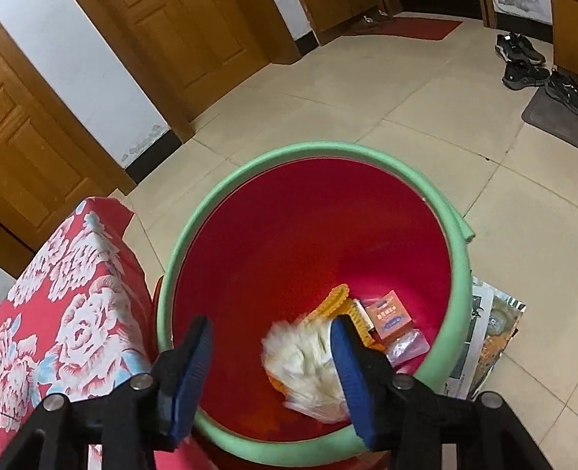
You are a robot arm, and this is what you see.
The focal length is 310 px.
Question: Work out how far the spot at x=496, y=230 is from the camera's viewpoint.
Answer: 68 centimetres

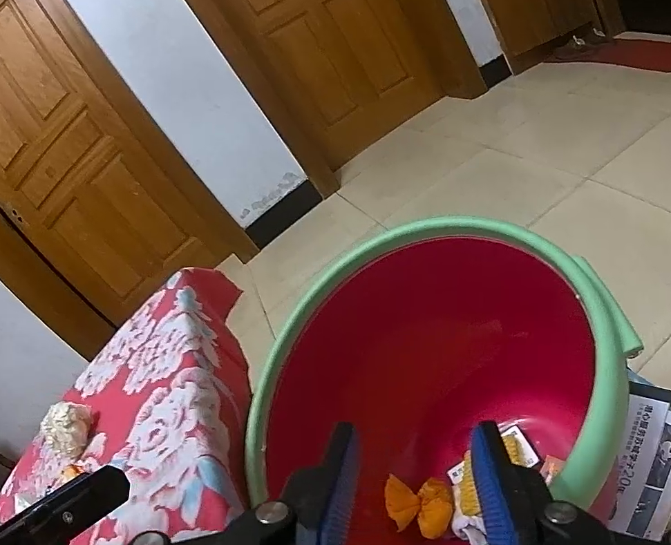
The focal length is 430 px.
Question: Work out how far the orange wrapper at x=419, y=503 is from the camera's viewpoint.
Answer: 34 centimetres

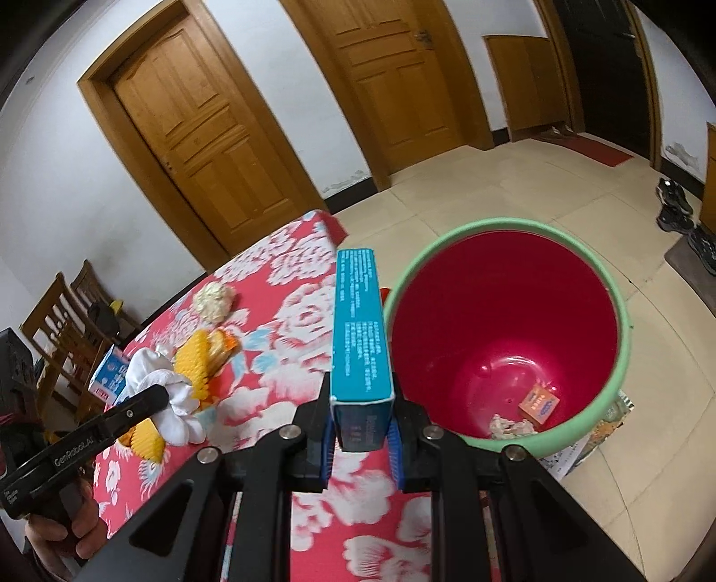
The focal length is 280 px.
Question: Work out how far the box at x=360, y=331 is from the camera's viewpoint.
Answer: 10 centimetres

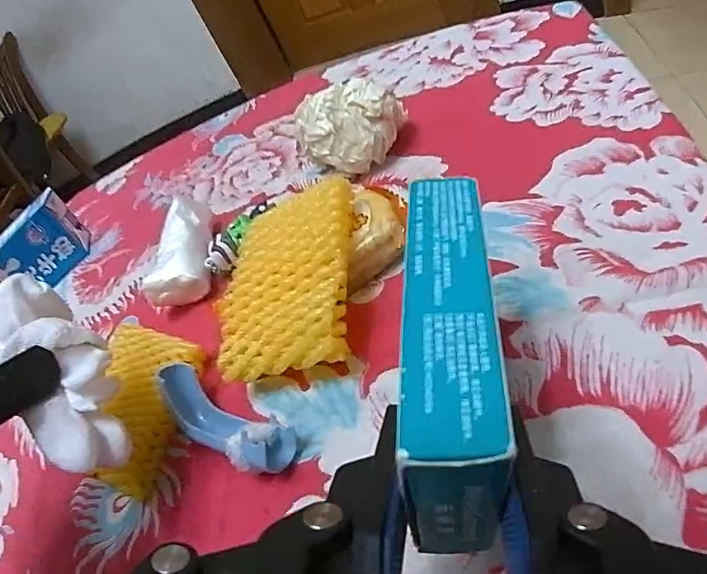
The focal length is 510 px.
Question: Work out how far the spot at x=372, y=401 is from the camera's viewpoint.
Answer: 18 centimetres

